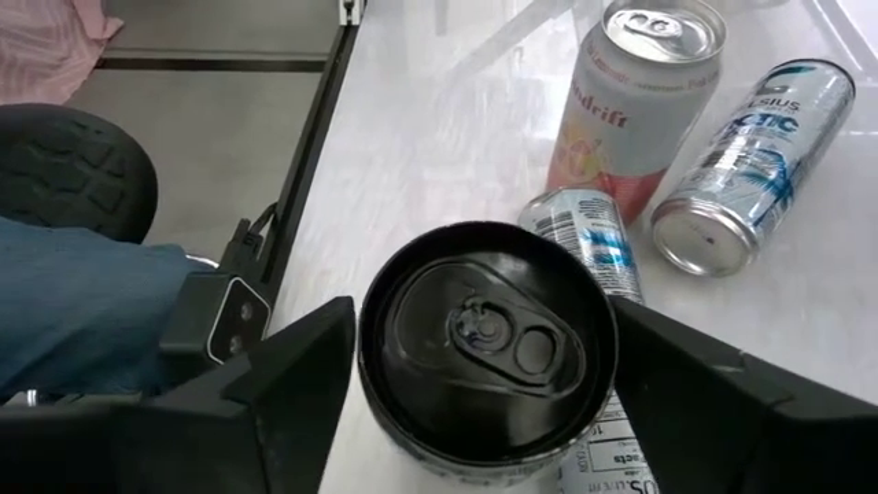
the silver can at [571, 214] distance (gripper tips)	0.137 m
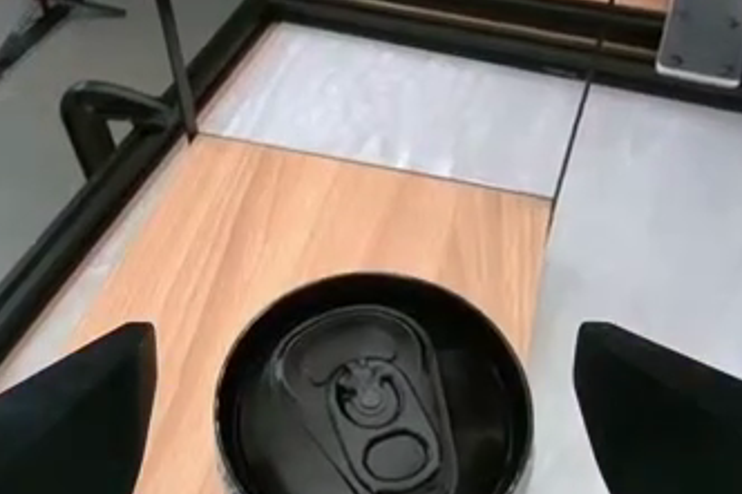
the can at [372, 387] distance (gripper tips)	0.019 m
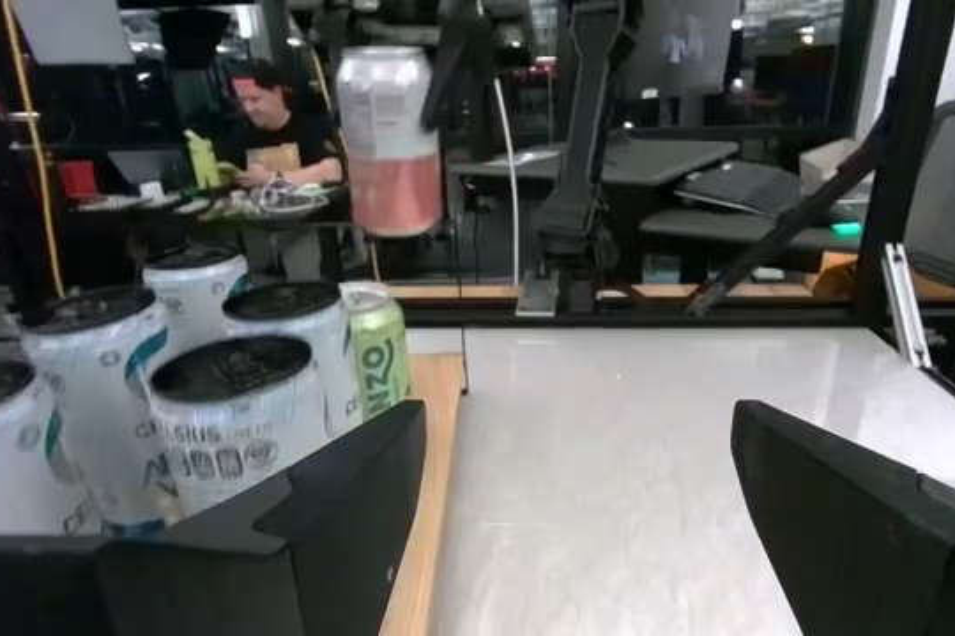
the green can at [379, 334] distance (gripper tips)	0.271 m
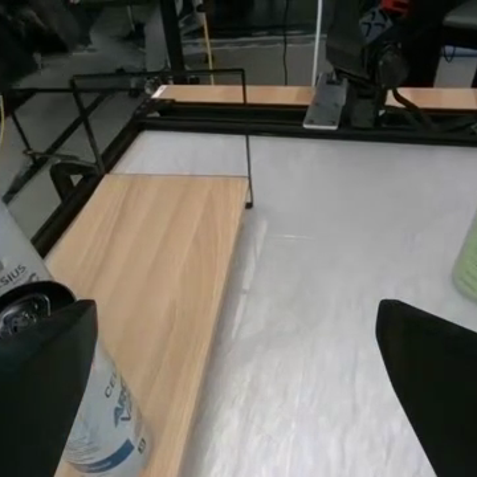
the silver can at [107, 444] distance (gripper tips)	0.186 m
